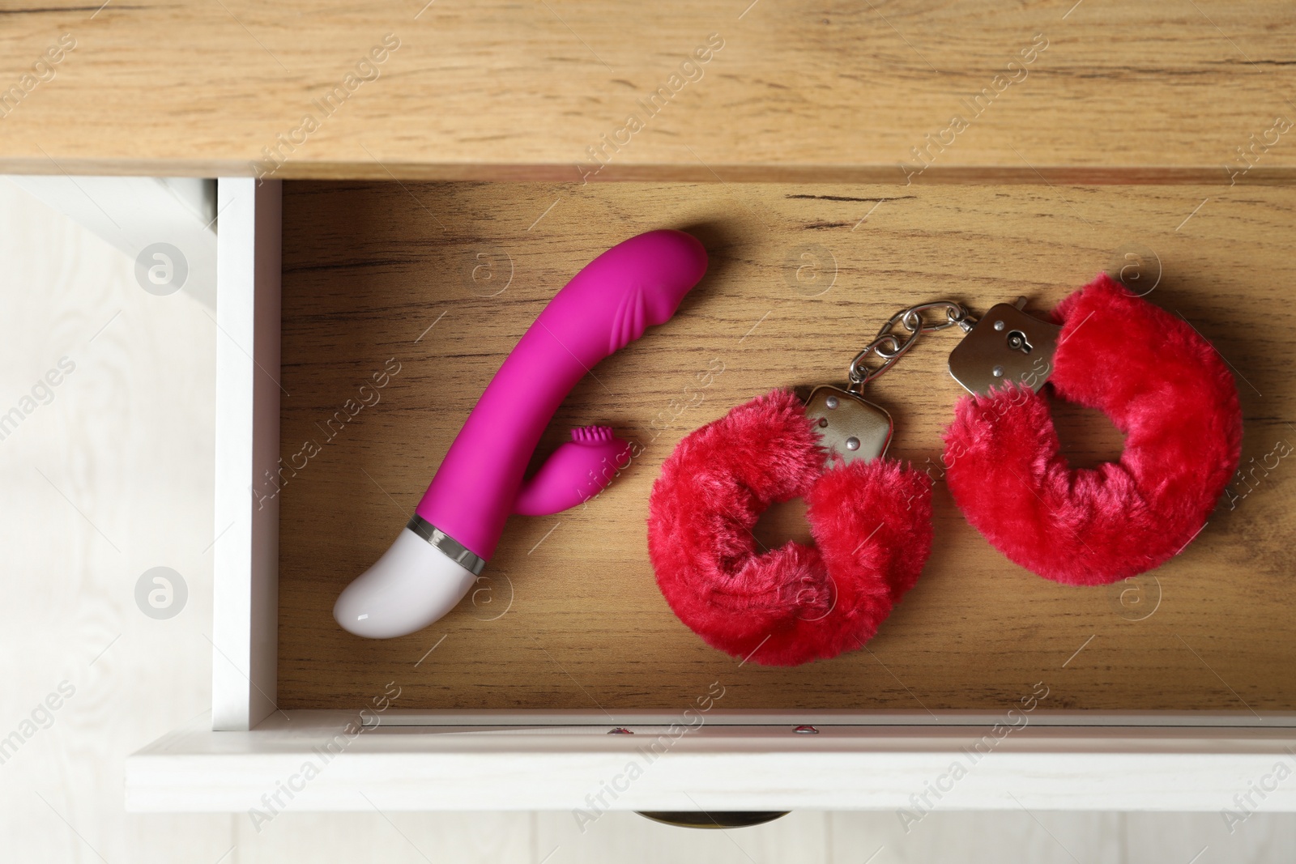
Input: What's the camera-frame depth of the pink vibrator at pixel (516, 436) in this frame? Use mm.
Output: Somewhere near 434 mm.
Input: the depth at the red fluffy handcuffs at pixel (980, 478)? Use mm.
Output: Close to 444 mm.
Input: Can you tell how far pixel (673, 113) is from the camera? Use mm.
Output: That's 322 mm.
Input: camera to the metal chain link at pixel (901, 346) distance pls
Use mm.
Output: Estimated at 460 mm.
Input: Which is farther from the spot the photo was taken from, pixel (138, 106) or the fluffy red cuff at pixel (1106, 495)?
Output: Probably the fluffy red cuff at pixel (1106, 495).
